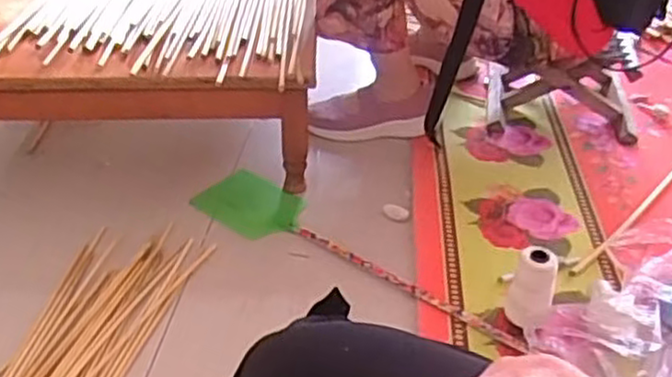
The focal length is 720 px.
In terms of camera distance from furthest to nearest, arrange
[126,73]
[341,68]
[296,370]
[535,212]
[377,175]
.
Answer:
[341,68], [377,175], [535,212], [126,73], [296,370]

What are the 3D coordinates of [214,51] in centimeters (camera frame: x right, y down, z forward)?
(-19.5, -22.2, 114.0)

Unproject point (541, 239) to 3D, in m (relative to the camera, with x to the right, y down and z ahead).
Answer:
(0.320, 0.079, 1.145)

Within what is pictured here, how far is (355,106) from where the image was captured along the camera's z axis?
54.19 inches

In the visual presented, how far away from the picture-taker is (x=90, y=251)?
1.12 metres

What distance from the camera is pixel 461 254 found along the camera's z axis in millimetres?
1097

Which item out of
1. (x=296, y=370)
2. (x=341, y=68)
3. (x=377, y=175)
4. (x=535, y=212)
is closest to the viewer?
(x=296, y=370)

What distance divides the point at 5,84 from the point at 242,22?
391mm

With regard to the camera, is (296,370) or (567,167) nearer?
(296,370)

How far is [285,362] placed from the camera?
36.4cm

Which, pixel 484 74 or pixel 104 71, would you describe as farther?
pixel 484 74

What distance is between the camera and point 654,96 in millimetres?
1500

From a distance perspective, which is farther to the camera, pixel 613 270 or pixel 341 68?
pixel 341 68

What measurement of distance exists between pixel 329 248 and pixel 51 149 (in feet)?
1.95

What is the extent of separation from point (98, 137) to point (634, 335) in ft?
3.10

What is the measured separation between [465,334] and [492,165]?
0.42 metres

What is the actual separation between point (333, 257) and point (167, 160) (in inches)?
16.63

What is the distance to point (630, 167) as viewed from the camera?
51.49 inches

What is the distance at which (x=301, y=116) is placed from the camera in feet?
3.75

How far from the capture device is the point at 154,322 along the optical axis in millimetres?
1003

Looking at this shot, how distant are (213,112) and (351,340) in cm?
79.4

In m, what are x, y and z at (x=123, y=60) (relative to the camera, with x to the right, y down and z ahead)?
(-0.337, -0.204, 1.114)

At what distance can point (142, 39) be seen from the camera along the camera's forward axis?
3.899 feet
